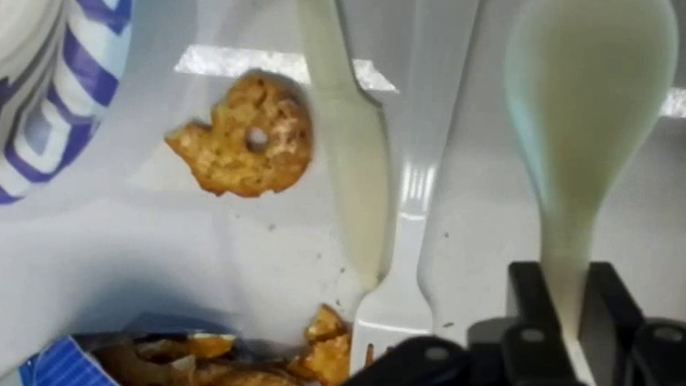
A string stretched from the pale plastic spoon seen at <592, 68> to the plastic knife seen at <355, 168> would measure 8 centimetres.
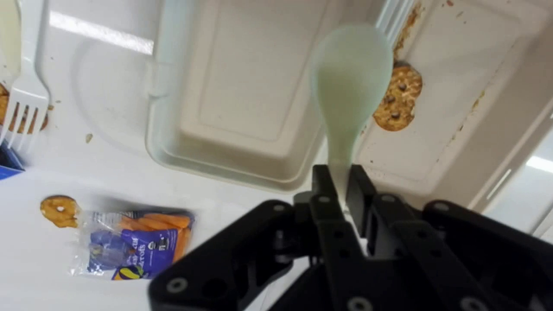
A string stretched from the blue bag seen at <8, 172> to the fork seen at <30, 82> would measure 9 centimetres.
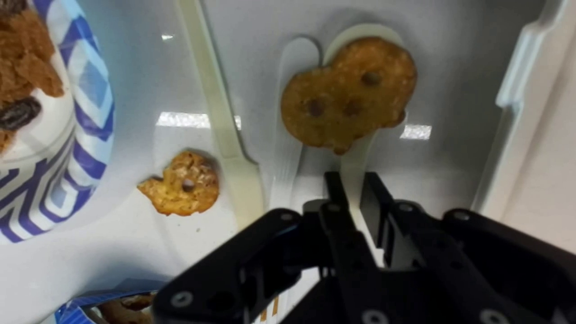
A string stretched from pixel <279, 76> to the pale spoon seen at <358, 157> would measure 6 centimetres.
